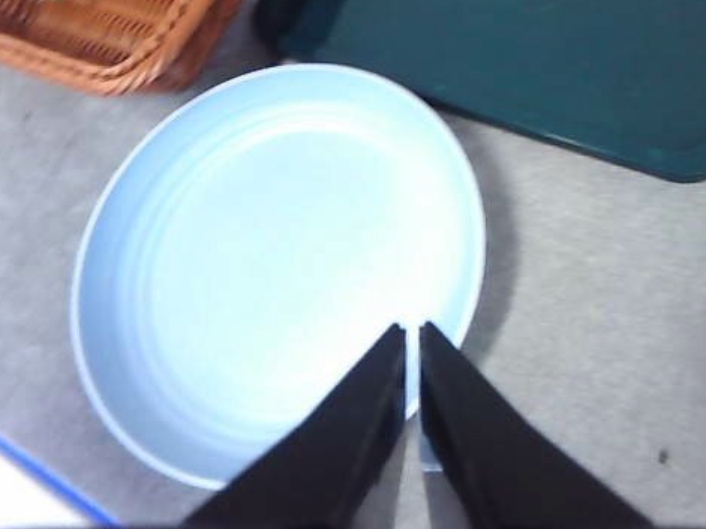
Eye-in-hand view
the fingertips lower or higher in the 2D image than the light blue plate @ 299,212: lower
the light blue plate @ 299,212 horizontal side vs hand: left
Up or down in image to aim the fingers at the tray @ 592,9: up
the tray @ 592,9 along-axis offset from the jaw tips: 24.6 centimetres
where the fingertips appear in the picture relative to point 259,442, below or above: above
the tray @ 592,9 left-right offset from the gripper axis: right 9.2 centimetres
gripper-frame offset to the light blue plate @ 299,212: left 5.6 centimetres / down 6.7 centimetres / forward 20.8 centimetres
